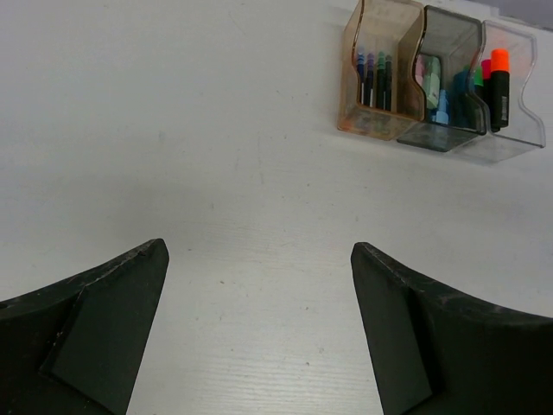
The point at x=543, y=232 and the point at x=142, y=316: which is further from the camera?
The point at x=543, y=232.
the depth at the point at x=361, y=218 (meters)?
0.398m.
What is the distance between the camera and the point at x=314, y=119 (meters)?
0.416m.
